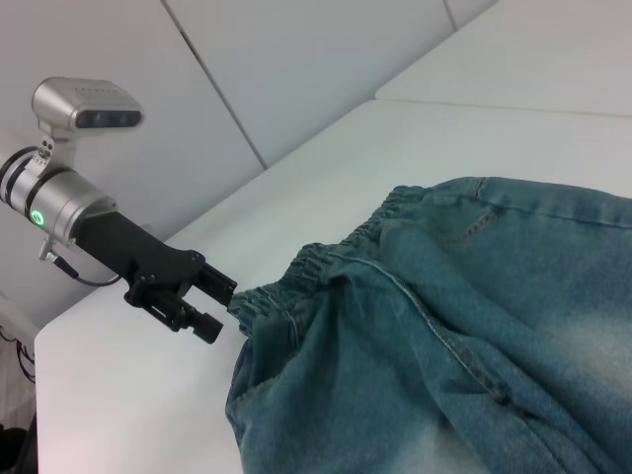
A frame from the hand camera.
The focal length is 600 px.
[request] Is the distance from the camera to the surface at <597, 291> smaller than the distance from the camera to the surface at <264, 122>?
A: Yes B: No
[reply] A
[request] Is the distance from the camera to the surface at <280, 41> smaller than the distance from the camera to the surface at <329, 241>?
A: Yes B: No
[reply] B
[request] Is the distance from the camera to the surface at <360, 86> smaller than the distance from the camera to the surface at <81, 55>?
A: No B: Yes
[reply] A
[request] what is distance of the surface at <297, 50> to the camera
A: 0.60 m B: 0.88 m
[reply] B
